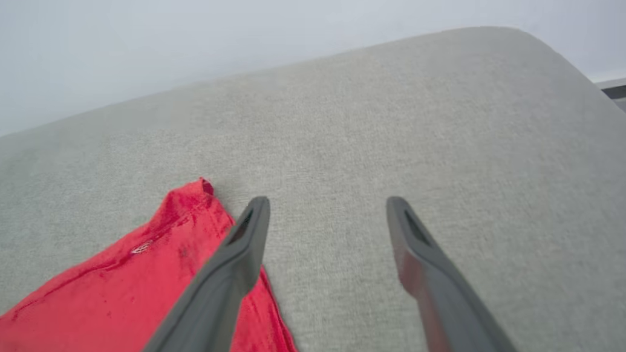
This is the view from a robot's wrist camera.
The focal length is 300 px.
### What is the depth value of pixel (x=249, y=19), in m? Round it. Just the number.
0.55

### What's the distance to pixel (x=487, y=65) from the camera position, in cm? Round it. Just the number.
33

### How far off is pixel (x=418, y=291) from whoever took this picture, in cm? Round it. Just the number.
8

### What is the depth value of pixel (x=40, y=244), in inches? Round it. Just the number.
11

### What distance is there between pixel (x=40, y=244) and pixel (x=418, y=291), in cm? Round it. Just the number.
36

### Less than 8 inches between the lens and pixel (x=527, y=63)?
No

